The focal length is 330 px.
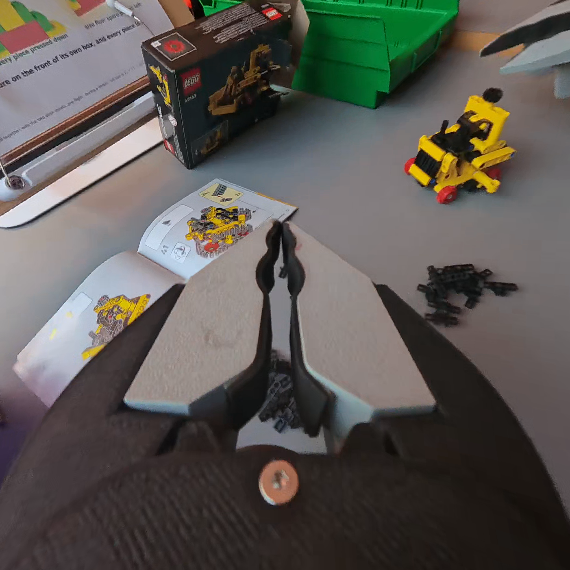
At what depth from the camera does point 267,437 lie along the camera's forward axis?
8.00 inches

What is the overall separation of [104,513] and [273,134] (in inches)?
15.65

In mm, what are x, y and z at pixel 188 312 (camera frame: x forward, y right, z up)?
(87, -26, -7)

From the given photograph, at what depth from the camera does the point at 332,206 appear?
30.4cm

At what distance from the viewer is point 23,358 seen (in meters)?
0.246

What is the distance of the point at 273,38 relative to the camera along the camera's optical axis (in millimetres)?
300

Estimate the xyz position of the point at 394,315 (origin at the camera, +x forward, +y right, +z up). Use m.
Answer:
(0.087, 0.028, -0.007)

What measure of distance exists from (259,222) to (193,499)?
25.5 cm

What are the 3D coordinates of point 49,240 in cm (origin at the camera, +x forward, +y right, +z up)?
(31.6, -23.1, 4.7)

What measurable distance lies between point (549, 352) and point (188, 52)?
1.135 feet

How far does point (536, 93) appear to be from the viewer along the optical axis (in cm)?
37.4

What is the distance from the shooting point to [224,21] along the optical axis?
27.6 centimetres

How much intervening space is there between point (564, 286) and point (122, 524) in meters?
0.292

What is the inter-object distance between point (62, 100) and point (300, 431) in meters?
0.332

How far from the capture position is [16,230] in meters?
0.329

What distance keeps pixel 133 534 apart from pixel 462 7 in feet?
2.355

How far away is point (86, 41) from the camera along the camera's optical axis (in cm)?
28.1

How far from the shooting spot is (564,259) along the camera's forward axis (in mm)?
248
